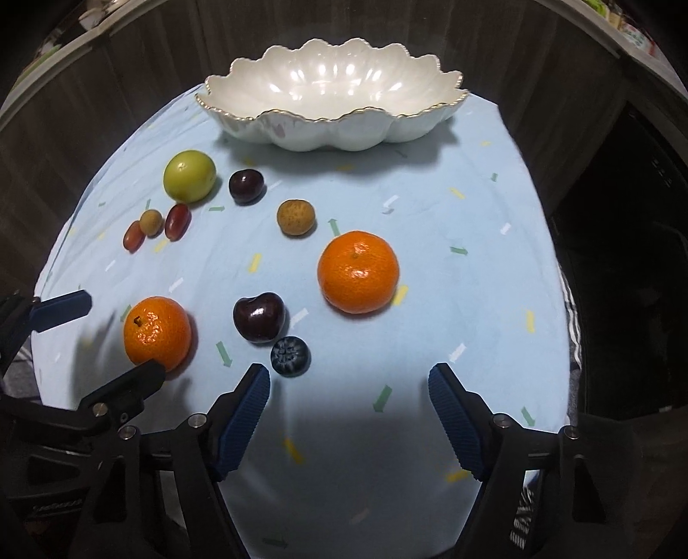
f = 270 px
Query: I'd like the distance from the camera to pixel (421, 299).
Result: Somewhere near 16.0 cm.
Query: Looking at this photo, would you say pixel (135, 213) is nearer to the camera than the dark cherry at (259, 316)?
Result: no
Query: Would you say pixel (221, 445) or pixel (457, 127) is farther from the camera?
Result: That would be pixel (457, 127).
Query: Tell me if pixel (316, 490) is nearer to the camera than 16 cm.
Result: yes
